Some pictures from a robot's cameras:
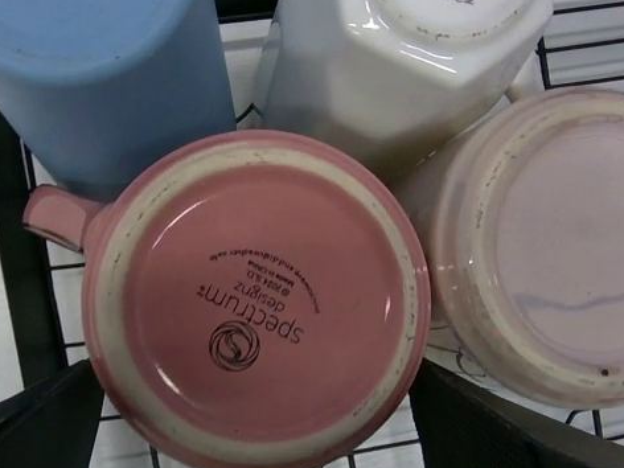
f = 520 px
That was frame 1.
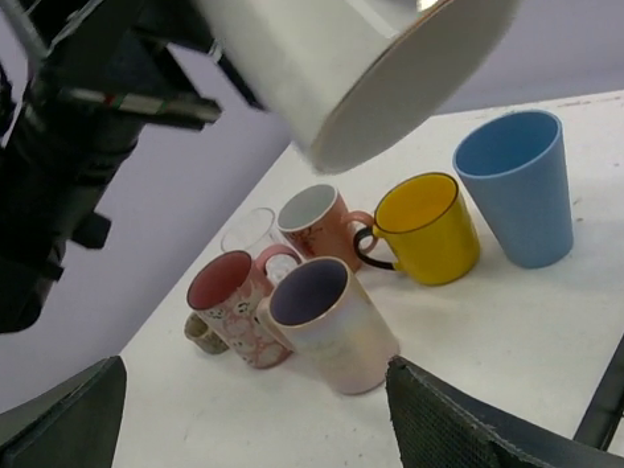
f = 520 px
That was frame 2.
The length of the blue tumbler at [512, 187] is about 14.1 cm.
